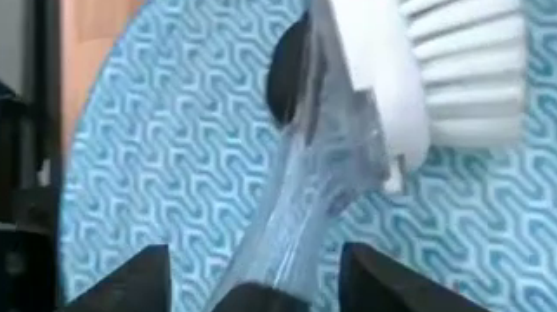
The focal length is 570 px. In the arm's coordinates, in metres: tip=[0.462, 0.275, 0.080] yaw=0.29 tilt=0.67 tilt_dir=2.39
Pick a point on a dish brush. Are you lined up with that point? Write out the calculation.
Dish brush: pixel (393, 11)
Spot straight below the gripper: (300, 274)
Offset right in the picture ~ 0.026 m
Offset up in the picture ~ 0.064 m
Picture right, in the arm's axes = (cos(yaw), sin(yaw)) = (cos(0.29), sin(0.29)) = (0.958, 0.286)
Picture up, in the arm's axes = (-sin(yaw), cos(yaw)) = (-0.286, 0.958)
Move = offset right * picture right + offset up * picture up = 0.026 * (0.958, 0.286) + 0.064 * (-0.286, 0.958) = (0.007, 0.069) m
Goal = tip + move = (0.462, 0.275) + (0.007, 0.069) = (0.469, 0.344) m
Distance to move = sqrt(0.007**2 + 0.069**2) = 0.069 m
Lined up (within 0.02 m)? 0.069 >= 0.02, so no
